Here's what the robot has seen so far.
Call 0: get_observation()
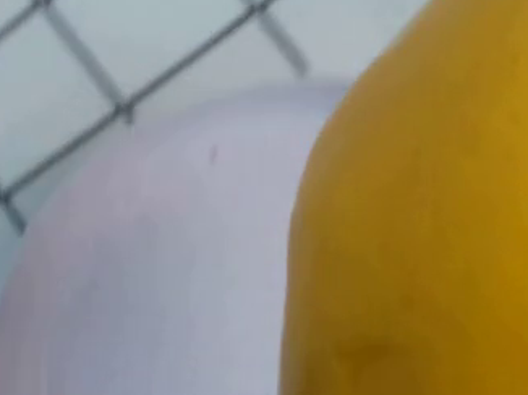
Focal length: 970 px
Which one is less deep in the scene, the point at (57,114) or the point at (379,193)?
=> The point at (379,193).
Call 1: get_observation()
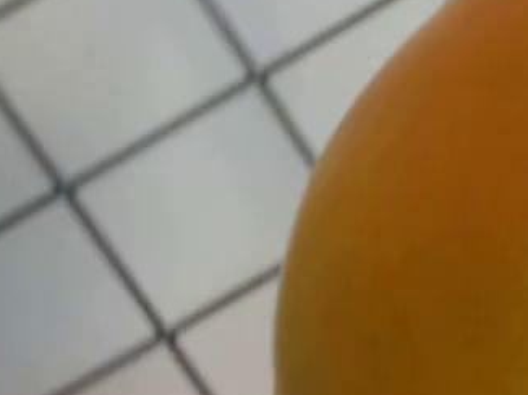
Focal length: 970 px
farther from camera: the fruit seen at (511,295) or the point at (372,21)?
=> The point at (372,21).
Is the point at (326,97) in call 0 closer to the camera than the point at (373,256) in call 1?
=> No.
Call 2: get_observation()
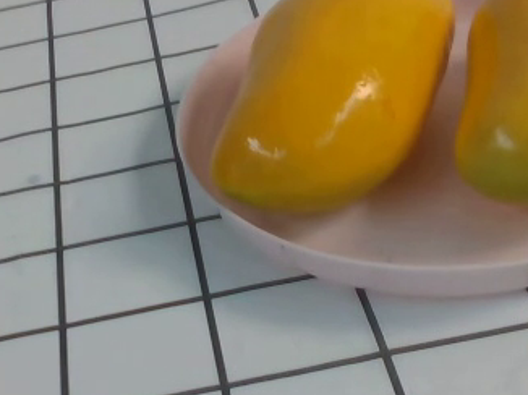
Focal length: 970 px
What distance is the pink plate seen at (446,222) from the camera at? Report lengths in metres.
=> 0.326 meters.
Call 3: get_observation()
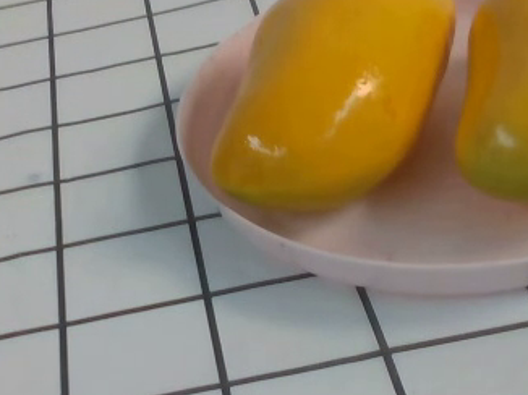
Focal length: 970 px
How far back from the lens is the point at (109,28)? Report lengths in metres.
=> 0.458 meters.
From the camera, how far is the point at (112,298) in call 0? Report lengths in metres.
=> 0.277 meters.
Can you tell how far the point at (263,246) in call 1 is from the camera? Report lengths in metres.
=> 0.210 meters.
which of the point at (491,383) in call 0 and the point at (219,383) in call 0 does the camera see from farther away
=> The point at (219,383) in call 0.
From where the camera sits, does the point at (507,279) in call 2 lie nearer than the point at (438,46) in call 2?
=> Yes.
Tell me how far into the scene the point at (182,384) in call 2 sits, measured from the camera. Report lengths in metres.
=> 0.285 meters.
